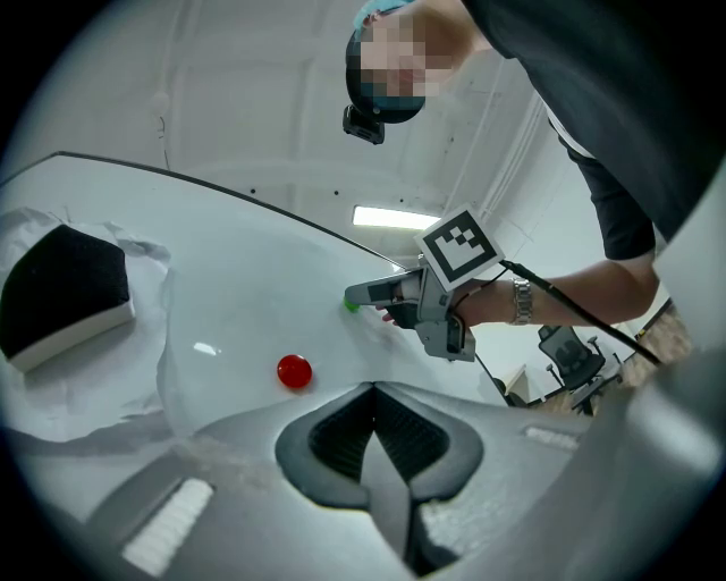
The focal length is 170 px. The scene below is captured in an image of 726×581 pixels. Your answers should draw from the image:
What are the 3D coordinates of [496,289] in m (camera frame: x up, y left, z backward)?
(0.004, -0.145, -0.165)

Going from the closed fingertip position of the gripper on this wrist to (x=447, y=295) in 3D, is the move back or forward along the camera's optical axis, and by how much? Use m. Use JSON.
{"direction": "forward", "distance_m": 0.043}

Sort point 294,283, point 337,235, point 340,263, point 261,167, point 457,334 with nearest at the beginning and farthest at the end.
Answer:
point 457,334 → point 294,283 → point 340,263 → point 337,235 → point 261,167

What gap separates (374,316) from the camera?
0.28m

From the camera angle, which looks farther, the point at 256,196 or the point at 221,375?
the point at 256,196

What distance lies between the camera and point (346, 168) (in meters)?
1.98

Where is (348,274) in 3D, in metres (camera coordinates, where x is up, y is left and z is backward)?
(0.039, 0.037, -0.339)

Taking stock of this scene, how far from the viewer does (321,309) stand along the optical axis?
21.6 cm

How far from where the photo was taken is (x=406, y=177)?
2.35 metres

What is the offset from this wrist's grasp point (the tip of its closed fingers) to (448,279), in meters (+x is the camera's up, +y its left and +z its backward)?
(0.066, -0.067, -0.038)

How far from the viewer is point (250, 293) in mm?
161

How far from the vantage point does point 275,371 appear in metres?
0.12

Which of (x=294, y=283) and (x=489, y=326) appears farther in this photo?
(x=489, y=326)

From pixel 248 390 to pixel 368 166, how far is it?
8.817ft

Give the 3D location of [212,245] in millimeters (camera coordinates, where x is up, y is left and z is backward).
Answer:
(59, 190, -165)

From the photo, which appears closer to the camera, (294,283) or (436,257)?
(436,257)

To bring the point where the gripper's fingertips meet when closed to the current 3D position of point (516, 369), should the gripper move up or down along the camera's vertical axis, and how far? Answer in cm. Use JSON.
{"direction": "down", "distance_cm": 120.3}

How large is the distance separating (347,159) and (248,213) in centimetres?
230.3

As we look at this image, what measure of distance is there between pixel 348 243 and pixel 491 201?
2.82 metres

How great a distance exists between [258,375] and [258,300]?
0.266 ft

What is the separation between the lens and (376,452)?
0.12 metres

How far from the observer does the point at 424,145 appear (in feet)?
6.74

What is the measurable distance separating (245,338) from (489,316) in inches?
9.83

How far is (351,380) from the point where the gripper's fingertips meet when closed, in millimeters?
68

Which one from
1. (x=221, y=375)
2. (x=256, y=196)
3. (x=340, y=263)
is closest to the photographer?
(x=221, y=375)

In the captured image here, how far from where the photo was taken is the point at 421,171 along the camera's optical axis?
2344mm

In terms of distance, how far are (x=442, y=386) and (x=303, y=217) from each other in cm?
259.2
